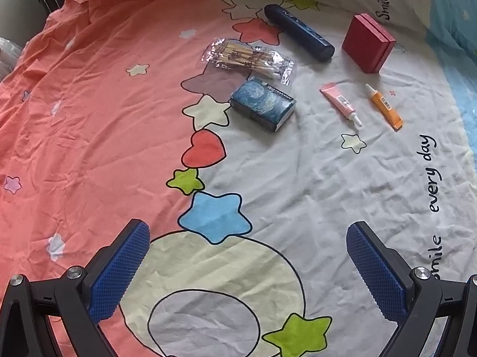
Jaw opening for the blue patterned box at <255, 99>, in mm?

66 mm

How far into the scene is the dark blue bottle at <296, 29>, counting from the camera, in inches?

12.7 in

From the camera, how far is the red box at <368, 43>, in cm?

29.1 cm

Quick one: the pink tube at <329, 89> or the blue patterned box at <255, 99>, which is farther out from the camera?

the pink tube

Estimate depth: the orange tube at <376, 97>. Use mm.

290 mm

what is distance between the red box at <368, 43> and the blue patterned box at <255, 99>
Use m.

0.196 m

